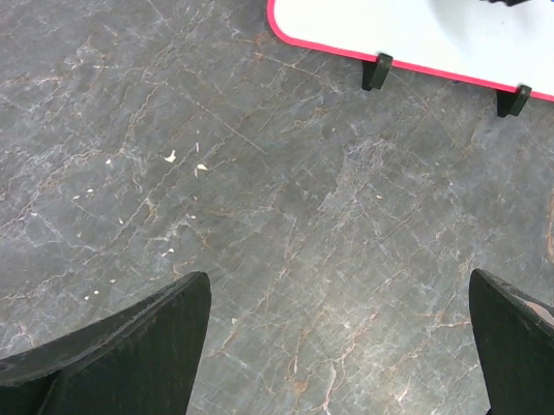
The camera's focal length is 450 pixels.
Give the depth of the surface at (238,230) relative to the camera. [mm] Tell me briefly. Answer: 380 mm from the camera.
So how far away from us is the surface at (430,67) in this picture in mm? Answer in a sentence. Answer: It's about 409 mm away.
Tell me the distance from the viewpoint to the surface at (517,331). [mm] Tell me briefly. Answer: Looks like 99 mm.
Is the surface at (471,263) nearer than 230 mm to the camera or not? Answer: No
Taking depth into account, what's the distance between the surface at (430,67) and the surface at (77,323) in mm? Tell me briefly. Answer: ~366 mm
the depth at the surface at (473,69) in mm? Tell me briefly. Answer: Looks like 414 mm.
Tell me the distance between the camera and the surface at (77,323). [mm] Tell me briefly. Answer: Roughly 347 mm.
